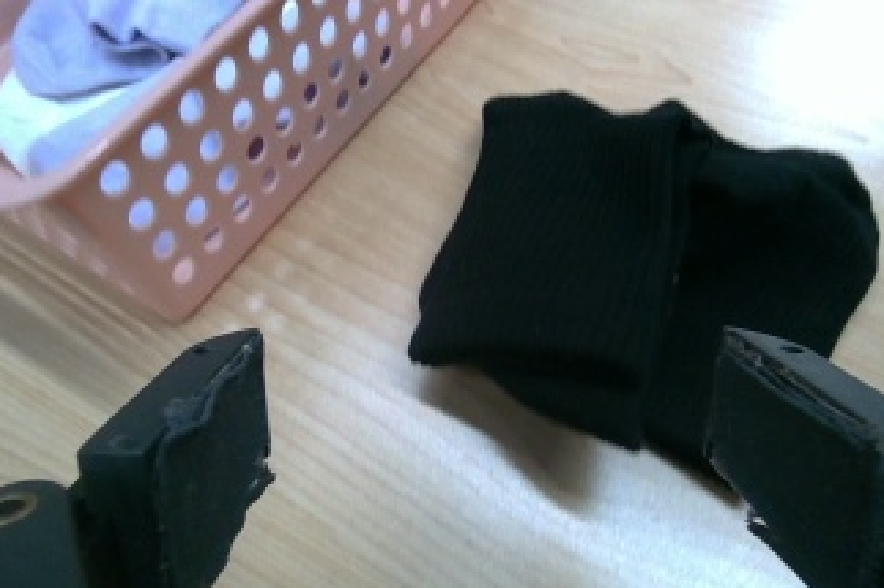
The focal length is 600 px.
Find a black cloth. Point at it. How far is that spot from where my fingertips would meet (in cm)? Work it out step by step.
Where the fingertips would meet: pixel (483, 362), depth: about 11.2 cm
Black cloth: pixel (644, 236), depth: about 17.3 cm
Ahead = object depth - fingertip depth = 17.3 - 11.2 = 6.1 cm
Right of the fingertips: about 5.2 cm
Down from the fingertips: about -3.3 cm
Total distance = sqrt(ahead^2 + right^2 + down^2) = sqrt(6.1^2 + 5.2^2 + (-3.3)^2) = 8.7 cm
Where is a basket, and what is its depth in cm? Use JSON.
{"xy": [162, 203], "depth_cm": 17.6}
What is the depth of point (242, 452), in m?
0.084
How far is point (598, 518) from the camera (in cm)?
17.7
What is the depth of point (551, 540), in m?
0.175
